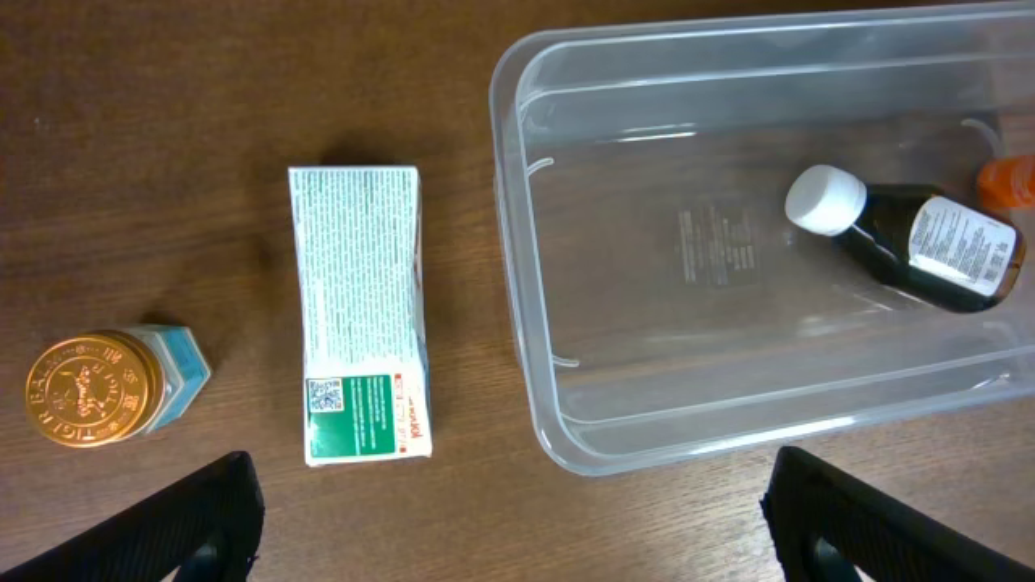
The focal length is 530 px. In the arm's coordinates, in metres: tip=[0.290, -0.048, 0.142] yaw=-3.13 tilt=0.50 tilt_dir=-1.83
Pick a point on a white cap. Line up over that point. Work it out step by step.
White cap: pixel (825, 204)
Where the gripper would land: (469, 371)
Error right in the picture: about 0.163 m
Error up in the picture: about 0.080 m
Picture right, in the arm's axes = (cos(yaw), sin(yaw)) = (cos(-3.13), sin(-3.13)) = (-1.000, -0.012)
Picture up, in the arm's axes = (-sin(yaw), cos(yaw)) = (0.012, -1.000)
Move = error right * picture right + error up * picture up = 0.163 * (-1.000, -0.012) + 0.080 * (0.012, -1.000) = (-0.162, -0.082) m
Target = tip + move = (0.290, -0.048) + (-0.162, -0.082) = (0.128, -0.130) m
Distance to move = sqrt((-0.162)^2 + (-0.082)^2) = 0.182 m
Lined up before moving (within 0.02 m)? 0.182 >= 0.02, so no
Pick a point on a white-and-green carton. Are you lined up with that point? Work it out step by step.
White-and-green carton: pixel (353, 202)
Where the gripper would land: (469, 371)
Error right in the picture: about -0.049 m
Error up in the picture: about 0.072 m
Picture right, in the arm's axes = (cos(yaw), sin(yaw)) = (cos(-3.13), sin(-3.13)) = (-1.000, -0.012)
Picture up, in the arm's axes = (-sin(yaw), cos(yaw)) = (0.012, -1.000)
Move = error right * picture right + error up * picture up = -0.049 * (-1.000, -0.012) + 0.072 * (0.012, -1.000) = (0.050, -0.071) m
Target = tip + move = (0.290, -0.048) + (0.050, -0.071) = (0.340, -0.119) m
Distance to move = sqrt(0.050^2 + (-0.071)^2) = 0.087 m
Lined up (within 0.02 m)? 0.087 >= 0.02, so no
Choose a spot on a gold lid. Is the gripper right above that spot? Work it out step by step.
Gold lid: pixel (94, 385)
Where the gripper would land: (469, 371)
Error right in the picture: about -0.129 m
Error up in the picture: about 0.002 m
Picture right, in the arm's axes = (cos(yaw), sin(yaw)) = (cos(-3.13), sin(-3.13)) = (-1.000, -0.012)
Picture up, in the arm's axes = (-sin(yaw), cos(yaw)) = (0.012, -1.000)
Move = error right * picture right + error up * picture up = -0.129 * (-1.000, -0.012) + 0.002 * (0.012, -1.000) = (0.129, 0.000) m
Target = tip + move = (0.290, -0.048) + (0.129, 0.000) = (0.419, -0.048) m
Distance to move = sqrt(0.129^2 + 0.000^2) = 0.129 m
Lined up (within 0.02 m)? 0.129 >= 0.02, so no
